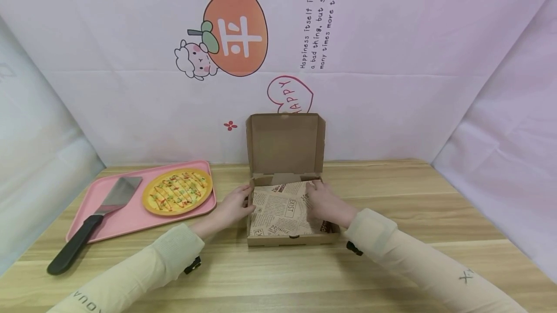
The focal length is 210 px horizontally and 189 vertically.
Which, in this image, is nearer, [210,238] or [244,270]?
[244,270]

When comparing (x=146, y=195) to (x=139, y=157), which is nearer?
(x=146, y=195)

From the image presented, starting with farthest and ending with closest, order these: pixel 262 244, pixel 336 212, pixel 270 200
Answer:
pixel 270 200
pixel 262 244
pixel 336 212

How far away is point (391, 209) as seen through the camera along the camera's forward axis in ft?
1.646

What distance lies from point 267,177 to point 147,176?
33.8cm

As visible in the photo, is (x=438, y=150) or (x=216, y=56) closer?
(x=216, y=56)

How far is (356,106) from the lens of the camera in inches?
20.92

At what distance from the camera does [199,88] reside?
1.570 ft

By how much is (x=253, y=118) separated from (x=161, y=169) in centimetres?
31.9

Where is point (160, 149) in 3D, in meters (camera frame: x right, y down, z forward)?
(-0.326, -0.021, 0.601)

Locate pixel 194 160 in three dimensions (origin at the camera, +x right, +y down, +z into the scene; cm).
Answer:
(-24.1, 1.5, 63.5)

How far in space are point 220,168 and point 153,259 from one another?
0.353m

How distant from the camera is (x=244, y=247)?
42.4 centimetres

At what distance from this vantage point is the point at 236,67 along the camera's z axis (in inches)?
17.69

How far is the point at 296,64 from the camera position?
1.473 ft

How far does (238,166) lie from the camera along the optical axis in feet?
2.080

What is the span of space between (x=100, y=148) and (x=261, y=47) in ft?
1.780

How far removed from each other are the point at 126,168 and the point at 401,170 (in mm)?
834

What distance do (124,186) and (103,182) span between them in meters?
0.132

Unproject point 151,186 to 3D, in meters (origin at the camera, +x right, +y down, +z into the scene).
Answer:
(-0.319, 0.088, 0.544)

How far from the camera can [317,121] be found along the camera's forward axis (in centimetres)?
54.1

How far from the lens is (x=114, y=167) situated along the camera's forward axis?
0.639 metres

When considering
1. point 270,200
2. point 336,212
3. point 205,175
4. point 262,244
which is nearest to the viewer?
point 336,212
